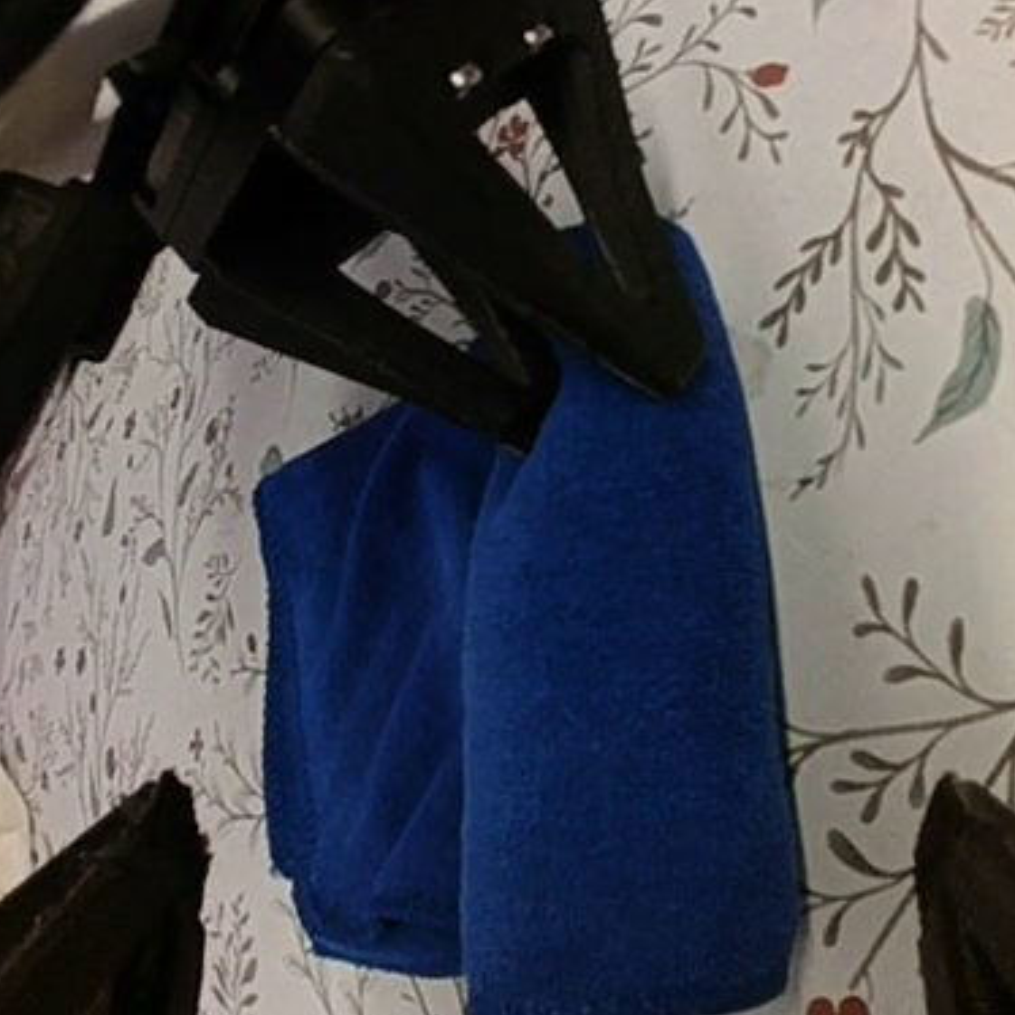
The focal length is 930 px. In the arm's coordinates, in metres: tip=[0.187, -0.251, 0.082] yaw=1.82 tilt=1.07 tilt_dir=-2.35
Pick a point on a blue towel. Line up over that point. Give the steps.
Blue towel: pixel (525, 772)
Spot straight below the gripper: (860, 796)
Error right in the image ≈ -0.030 m
Error up in the image ≈ 0.007 m
Image right, in the arm's axes = (cos(yaw), sin(yaw)) = (cos(1.82), sin(1.82)) = (-0.247, 0.969)
Image up, in the arm's axes = (-sin(yaw), cos(yaw)) = (-0.969, -0.247)
Move = error right × image right + error up × image up = -0.030 × (-0.247, 0.969) + 0.007 × (-0.969, -0.247) = (0.001, -0.031) m
New position = tip + move = (0.187, -0.251) + (0.001, -0.031) = (0.188, -0.282) m
Distance to move = √(0.001² + (-0.031)²) = 0.031 m
Lined up before moving (within 0.02 m)? 0.031 ≥ 0.02, so no
